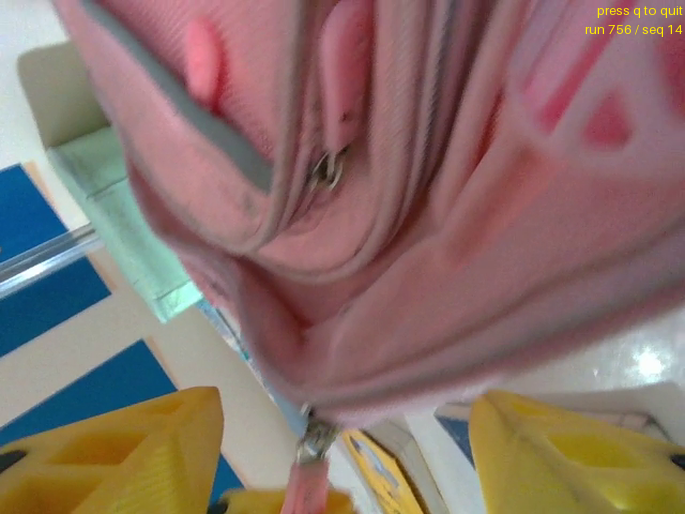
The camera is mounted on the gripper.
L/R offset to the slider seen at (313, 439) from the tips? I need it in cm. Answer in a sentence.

The TCP must translate sideways to align with the slider seen at (313, 439), by 0.8 centimetres to the left.

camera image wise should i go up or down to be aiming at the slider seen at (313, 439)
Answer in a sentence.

Aiming the end effector at the slider seen at (313, 439) requires, in the camera image, a move down.

